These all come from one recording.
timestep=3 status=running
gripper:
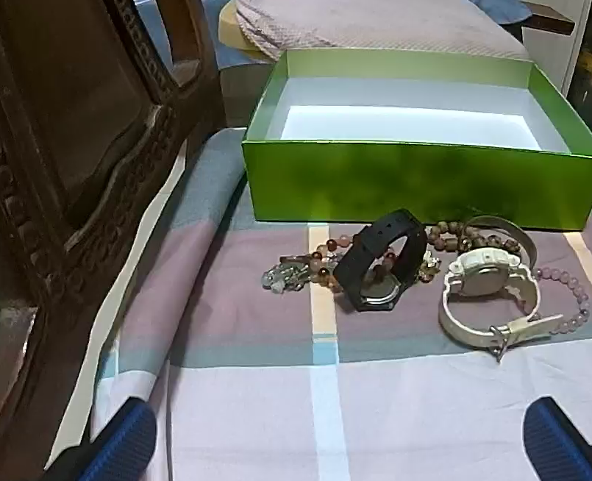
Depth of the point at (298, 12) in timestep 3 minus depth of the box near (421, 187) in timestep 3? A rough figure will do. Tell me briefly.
21 cm farther.
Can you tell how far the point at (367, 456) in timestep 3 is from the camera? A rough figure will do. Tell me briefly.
Roughly 21 cm from the viewpoint.
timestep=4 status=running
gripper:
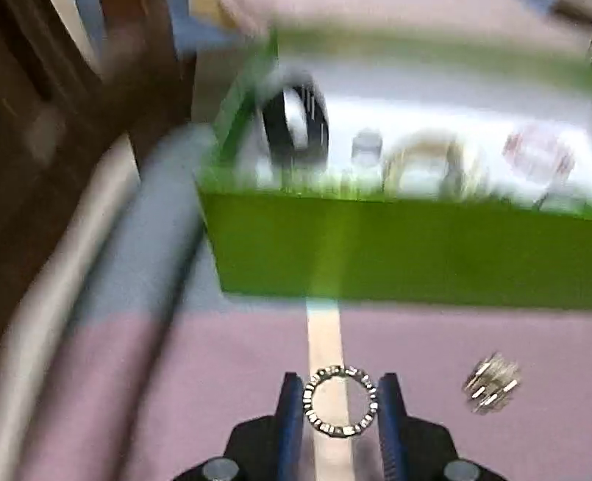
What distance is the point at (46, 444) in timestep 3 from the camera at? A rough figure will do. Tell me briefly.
Its depth is about 16 cm.
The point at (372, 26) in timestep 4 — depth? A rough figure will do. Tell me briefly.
31 cm, roughly.
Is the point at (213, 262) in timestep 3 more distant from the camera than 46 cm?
No.
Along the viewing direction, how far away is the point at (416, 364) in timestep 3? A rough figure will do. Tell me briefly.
The depth is 25 cm.
